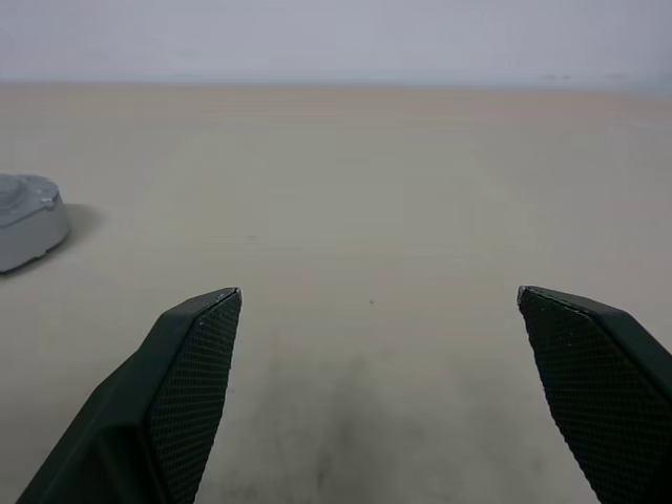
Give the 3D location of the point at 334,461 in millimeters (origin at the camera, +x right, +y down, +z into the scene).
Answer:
(1, 67, 131)

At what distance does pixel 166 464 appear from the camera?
2.44 inches

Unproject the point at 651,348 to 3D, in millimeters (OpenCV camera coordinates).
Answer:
(54, 16, 69)

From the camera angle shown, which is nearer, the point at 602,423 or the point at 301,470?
the point at 602,423

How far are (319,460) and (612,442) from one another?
88 mm

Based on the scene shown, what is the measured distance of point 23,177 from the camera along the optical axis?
0.728ft

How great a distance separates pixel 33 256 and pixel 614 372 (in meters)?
0.26

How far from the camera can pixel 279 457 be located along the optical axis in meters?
0.13

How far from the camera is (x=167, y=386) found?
63 millimetres

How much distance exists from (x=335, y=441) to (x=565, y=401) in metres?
0.08

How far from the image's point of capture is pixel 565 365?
8.2 centimetres

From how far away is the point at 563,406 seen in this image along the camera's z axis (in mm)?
83

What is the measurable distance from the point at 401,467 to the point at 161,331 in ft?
0.29

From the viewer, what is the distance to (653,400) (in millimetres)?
62

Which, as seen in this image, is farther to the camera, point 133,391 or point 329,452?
point 329,452

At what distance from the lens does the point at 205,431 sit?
0.08 meters

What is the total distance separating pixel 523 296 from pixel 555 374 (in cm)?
2.1

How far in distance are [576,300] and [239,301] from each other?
7.6 centimetres

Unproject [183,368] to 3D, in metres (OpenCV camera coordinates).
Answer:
(-0.025, 0.020, 0.069)

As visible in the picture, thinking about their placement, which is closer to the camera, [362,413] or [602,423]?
[602,423]

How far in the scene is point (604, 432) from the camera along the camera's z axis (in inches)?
2.78
